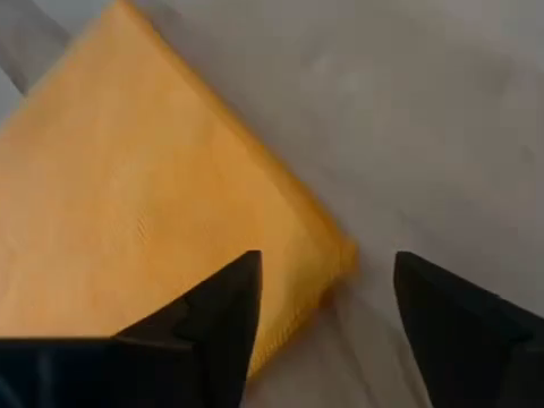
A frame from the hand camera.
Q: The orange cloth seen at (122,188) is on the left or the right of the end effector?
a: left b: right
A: a
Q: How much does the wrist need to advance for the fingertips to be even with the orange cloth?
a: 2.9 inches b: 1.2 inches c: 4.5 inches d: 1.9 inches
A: a
